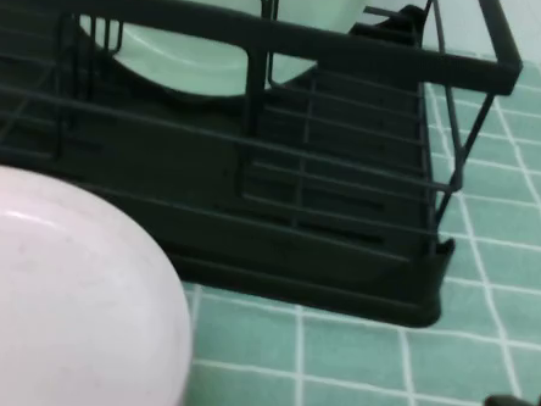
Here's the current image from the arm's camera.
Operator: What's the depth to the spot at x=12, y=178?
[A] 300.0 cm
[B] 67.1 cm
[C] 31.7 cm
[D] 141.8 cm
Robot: C
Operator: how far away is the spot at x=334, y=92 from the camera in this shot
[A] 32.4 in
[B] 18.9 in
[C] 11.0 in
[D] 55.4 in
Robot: B
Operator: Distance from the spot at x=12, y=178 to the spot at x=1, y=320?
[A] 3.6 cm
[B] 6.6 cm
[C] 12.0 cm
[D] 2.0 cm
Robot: B
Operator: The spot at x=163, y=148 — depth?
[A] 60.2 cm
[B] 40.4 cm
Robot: B
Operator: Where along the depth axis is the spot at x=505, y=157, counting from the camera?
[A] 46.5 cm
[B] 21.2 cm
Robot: A
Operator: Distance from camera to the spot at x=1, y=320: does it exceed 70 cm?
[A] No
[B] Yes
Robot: A
